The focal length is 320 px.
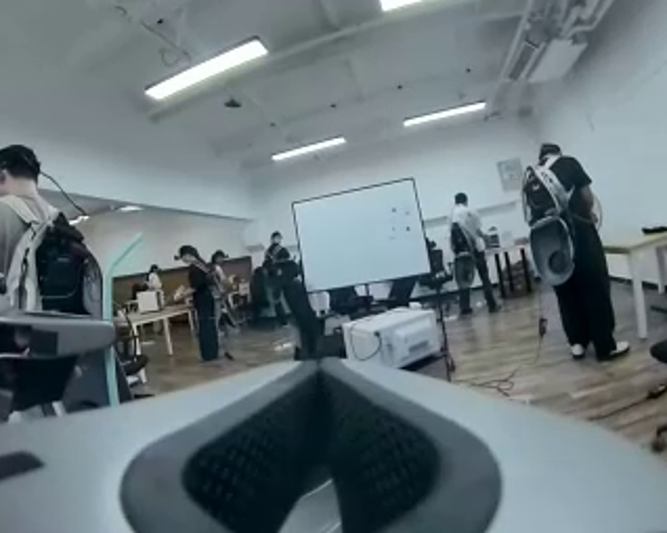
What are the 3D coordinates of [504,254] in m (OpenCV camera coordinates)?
(2.862, -0.118, 4.998)

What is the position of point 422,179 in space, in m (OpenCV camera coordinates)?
(1.490, -1.405, 4.979)

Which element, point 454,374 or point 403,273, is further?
point 403,273

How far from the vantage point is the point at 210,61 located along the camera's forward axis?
209.2 cm

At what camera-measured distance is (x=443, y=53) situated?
3.48m

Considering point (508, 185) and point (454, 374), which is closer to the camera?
point (454, 374)

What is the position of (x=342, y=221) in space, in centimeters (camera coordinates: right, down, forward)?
(9.2, -42.3, 296.1)

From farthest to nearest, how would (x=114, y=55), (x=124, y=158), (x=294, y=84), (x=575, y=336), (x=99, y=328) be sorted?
(x=294, y=84)
(x=124, y=158)
(x=114, y=55)
(x=575, y=336)
(x=99, y=328)

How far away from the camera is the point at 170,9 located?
2.11 metres

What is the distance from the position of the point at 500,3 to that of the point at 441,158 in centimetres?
264.4

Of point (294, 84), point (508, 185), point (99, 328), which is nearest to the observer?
point (99, 328)

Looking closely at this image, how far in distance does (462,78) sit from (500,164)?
1611mm

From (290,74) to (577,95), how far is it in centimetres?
394.5

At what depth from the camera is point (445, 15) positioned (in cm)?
272.9

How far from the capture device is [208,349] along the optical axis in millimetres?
4164

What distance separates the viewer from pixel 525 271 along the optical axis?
4686 millimetres

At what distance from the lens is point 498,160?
4.86 metres

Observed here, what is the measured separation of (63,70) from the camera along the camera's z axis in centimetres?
243.9

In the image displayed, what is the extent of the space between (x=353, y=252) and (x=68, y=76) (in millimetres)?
3868

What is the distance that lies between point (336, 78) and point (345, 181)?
1.74 metres

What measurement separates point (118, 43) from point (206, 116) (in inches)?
73.15

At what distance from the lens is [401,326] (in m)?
1.65

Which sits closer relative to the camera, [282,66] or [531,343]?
[531,343]
